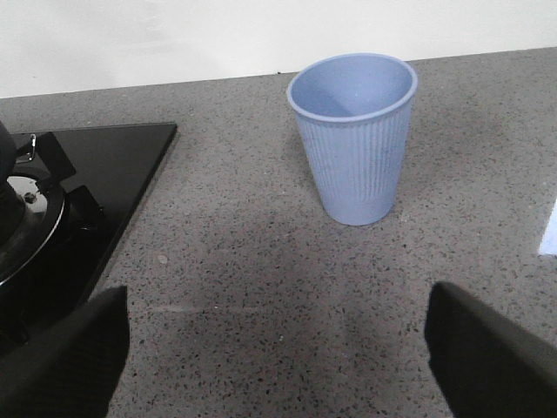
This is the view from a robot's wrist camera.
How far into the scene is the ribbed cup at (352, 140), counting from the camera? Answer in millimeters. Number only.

253

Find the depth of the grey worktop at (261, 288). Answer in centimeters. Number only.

30

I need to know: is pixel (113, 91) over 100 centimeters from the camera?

No

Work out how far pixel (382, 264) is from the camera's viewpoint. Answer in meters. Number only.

0.30

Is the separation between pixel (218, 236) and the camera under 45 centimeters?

Yes

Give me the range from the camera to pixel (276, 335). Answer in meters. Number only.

0.27

